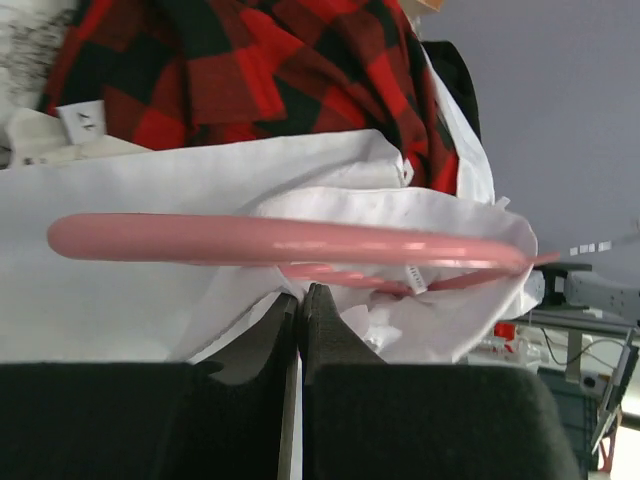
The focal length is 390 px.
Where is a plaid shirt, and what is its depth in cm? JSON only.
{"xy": [185, 72], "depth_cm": 20.7}
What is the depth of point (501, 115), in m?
0.73
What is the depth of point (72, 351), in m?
0.21
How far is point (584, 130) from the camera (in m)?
0.68
